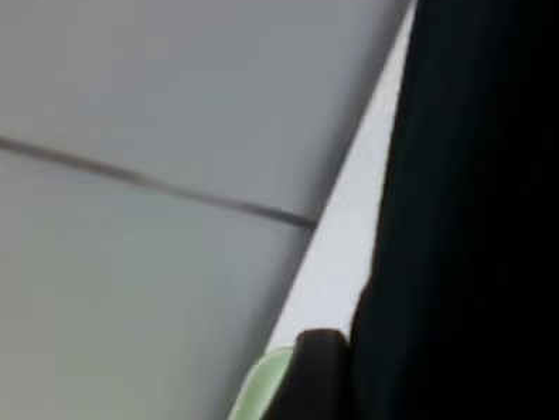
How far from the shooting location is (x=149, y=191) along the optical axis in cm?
37.6

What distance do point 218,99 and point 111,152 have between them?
5.4cm

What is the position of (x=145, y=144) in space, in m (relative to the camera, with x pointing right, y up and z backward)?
(-0.057, 0.028, -0.368)

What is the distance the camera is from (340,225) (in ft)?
1.42

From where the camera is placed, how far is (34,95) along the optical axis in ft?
1.09

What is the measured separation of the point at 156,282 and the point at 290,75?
113mm

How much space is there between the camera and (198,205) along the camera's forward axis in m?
0.40

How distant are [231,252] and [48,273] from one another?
0.297 feet

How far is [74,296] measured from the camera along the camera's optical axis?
0.37m

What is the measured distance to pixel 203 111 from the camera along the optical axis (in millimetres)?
379

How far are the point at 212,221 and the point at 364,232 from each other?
0.244 ft

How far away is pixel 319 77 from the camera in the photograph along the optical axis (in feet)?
1.34

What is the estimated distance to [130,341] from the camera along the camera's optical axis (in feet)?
1.31

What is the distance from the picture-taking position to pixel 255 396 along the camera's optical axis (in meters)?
0.44

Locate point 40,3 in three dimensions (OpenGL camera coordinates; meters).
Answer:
(-0.088, 0.077, -0.324)

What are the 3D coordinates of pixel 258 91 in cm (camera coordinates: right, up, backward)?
(-1.0, 5.4, -39.2)

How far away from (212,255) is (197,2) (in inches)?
4.73

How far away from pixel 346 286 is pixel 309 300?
0.086 feet
